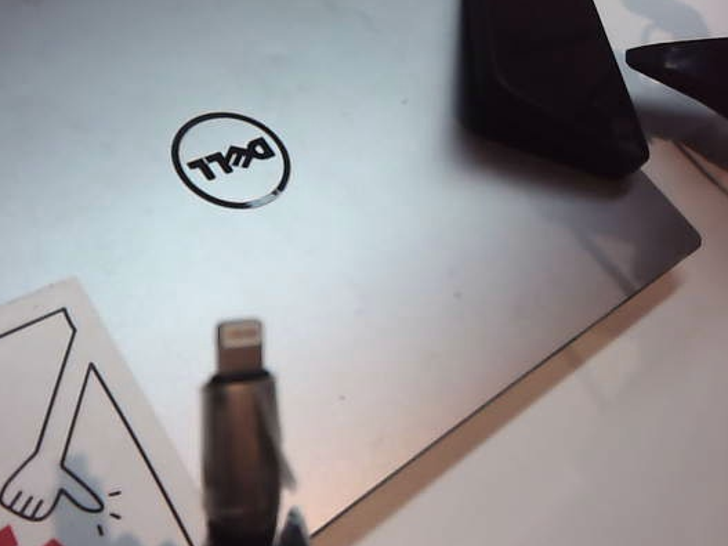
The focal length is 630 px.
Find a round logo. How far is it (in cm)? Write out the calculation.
Position in the image: (231, 159)
Edges: (173, 160), (289, 160)
Apparent span = 289 - 173 = 116 px
True span ~ 4.0 cm
Distance = focal length * true span / apparent span = 630 * 4.0 / 116 = 21.7 cm
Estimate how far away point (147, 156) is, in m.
0.20
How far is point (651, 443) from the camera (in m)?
0.23
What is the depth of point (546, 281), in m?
0.23
